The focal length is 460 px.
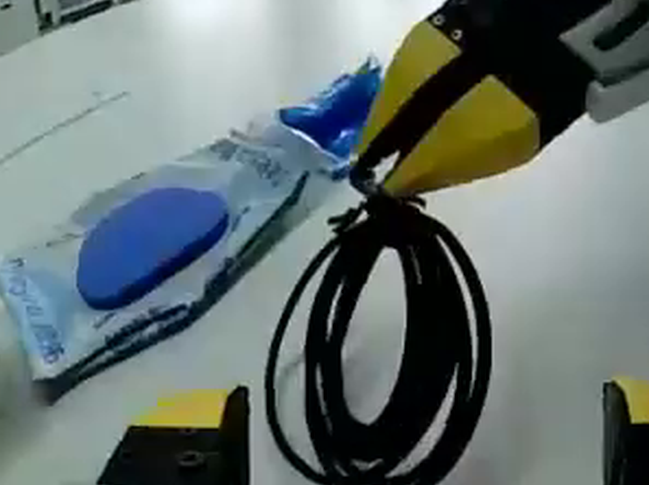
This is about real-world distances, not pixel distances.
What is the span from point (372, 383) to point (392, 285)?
62 millimetres

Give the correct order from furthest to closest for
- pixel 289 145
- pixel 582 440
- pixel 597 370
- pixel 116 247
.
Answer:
pixel 289 145 → pixel 116 247 → pixel 597 370 → pixel 582 440

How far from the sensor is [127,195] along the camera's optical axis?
11.88 inches

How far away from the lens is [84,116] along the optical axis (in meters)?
0.454

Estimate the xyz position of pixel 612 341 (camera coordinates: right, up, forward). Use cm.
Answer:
(14.4, -5.5, 19.9)

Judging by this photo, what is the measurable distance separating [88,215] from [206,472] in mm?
260

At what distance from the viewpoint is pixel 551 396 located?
0.184 metres

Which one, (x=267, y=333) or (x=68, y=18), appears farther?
(x=68, y=18)

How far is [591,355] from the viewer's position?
0.644ft

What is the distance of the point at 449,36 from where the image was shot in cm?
13.1

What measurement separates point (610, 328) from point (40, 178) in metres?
0.452

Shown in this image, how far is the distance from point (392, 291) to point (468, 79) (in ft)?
0.449

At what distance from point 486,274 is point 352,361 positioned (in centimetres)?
9.1

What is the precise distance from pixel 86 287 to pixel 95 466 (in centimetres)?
10.4

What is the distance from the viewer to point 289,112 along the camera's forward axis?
12.94 inches

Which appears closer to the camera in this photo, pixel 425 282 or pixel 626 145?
pixel 425 282

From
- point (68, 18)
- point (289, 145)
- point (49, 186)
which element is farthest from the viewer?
point (68, 18)

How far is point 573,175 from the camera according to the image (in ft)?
1.010

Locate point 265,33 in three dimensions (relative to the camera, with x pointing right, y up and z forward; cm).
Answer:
(-9.3, 29.1, 60.8)

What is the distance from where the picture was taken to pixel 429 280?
0.468 feet

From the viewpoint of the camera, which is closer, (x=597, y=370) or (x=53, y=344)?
(x=597, y=370)

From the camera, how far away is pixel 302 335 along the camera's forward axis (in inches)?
8.98

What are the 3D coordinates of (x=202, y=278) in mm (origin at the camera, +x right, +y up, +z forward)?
(-69, -21, 252)
